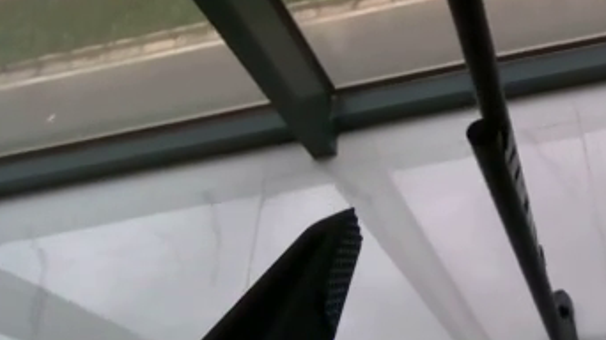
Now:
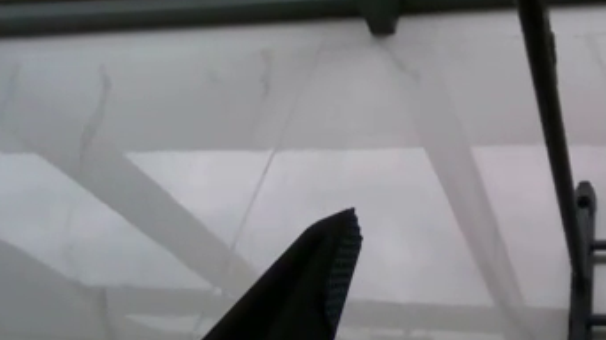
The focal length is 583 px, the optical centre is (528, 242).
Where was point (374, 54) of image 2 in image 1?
[319, 178]
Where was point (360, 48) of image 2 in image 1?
[304, 174]
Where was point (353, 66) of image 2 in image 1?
[302, 197]
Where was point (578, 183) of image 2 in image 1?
[555, 290]
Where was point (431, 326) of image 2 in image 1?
out of view
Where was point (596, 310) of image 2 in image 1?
out of view
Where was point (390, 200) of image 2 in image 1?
[376, 339]
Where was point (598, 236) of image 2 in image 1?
out of view
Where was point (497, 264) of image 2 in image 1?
out of view
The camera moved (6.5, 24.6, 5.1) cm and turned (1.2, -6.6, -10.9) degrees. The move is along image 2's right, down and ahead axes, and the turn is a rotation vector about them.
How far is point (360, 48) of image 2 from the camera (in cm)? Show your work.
Match in image 1: (304, 174)
Lens distortion: small
Without the rotation = (304, 174) rotated by (-1.2, 6.6, 10.9) degrees = (393, 155)
Parallax in y = 155 − 48 = 107 px
Pixels from centre = 155 − 242 = -87 px
Depth = (focal length × move down − pixels from centre × move ahead) / parallax = (583 × 24.6 − (-87) × 5.1) / 107 = (14341.8 − (-443.7)) / 107 = 14785.5 / 107 = 138.2 cm
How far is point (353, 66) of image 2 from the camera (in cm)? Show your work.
Match in image 1: (302, 197)
Lens distortion: small
Without the rotation = (302, 197) rotated by (-1.2, 6.6, 10.9) degrees = (387, 176)
Parallax in y = 176 − 66 = 110 px
Pixels from centre = 176 − 242 = -66 px
Depth = (focal length × move down − pixels from centre × move ahead) / parallax = (583 × 24.6 − (-66) × 5.1) / 110 = (14341.8 − (-336.6)) / 110 = 14678.4 / 110 = 133.4 cm
